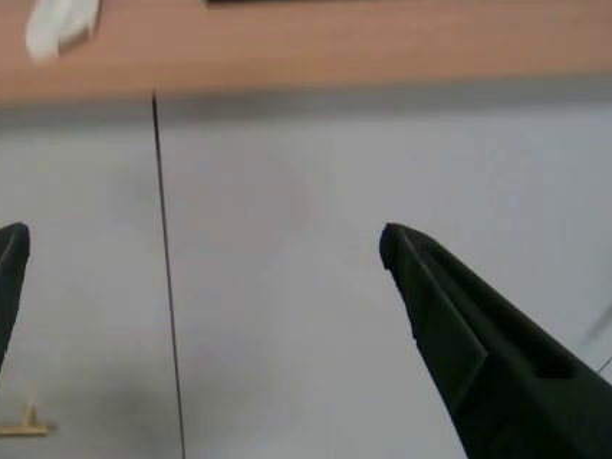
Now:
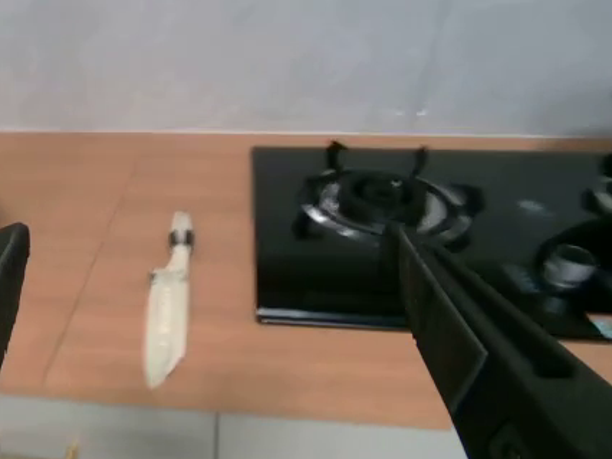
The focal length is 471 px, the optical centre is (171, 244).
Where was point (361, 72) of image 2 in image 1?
out of view
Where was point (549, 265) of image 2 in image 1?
out of view
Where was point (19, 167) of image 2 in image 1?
out of view
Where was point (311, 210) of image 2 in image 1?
out of view
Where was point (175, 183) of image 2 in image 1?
out of view
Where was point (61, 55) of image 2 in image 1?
out of view
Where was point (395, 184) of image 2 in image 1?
out of view
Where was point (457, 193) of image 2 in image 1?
out of view
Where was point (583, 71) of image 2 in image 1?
out of view
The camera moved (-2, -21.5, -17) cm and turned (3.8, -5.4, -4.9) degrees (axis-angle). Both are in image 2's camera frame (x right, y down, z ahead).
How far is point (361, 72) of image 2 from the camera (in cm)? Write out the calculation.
In image 1: out of view, so can't triangulate
Depth by eye: about 83.3 cm
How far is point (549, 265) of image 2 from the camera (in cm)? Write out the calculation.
In image 1: out of view, so can't triangulate
Depth by eye: about 51.7 cm
